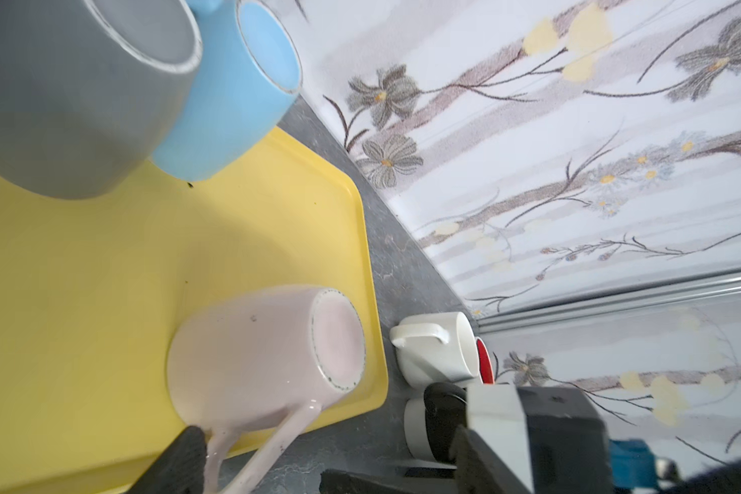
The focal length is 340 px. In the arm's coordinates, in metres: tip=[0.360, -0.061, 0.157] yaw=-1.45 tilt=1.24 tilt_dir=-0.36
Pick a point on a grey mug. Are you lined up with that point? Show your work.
Grey mug: pixel (62, 82)
Where the gripper would land if it went straight down: (95, 453)
Error right in the image ≈ -0.081 m
Error up in the image ≈ 0.113 m
Image right, in the arm's axes = (cos(yaw), sin(yaw)) = (cos(-1.45), sin(-1.45)) = (0.121, -0.993)
Image up, in the arm's axes = (-sin(yaw), cos(yaw)) = (0.993, 0.121)
Move = error right · image right + error up · image up = -0.081 · (0.121, -0.993) + 0.113 · (0.993, 0.121) = (0.102, 0.094) m
Target = tip + move = (0.360, -0.061) + (0.102, 0.094) = (0.462, 0.033) m
Distance to move = √(0.102² + 0.094²) = 0.139 m
Lined up (within 0.02 m)? 0.139 ≥ 0.02, so no
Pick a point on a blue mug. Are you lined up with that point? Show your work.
Blue mug: pixel (236, 82)
Where the gripper would land if it went straight down: (95, 453)
Error right in the image ≈ -0.020 m, ignoring height (the point only appears right of the landing spot because of the viewpoint)
Error up in the image ≈ 0.170 m
Image right, in the arm's axes = (cos(yaw), sin(yaw)) = (cos(-1.45), sin(-1.45)) = (0.121, -0.993)
Image up, in the arm's axes = (-sin(yaw), cos(yaw)) = (0.993, 0.121)
Move = error right · image right + error up · image up = -0.020 · (0.121, -0.993) + 0.170 · (0.993, 0.121) = (0.166, 0.040) m
Target = tip + move = (0.360, -0.061) + (0.166, 0.040) = (0.526, -0.021) m
Distance to move = √(0.166² + 0.040²) = 0.171 m
Lined up (within 0.02 m)? 0.171 ≥ 0.02, so no
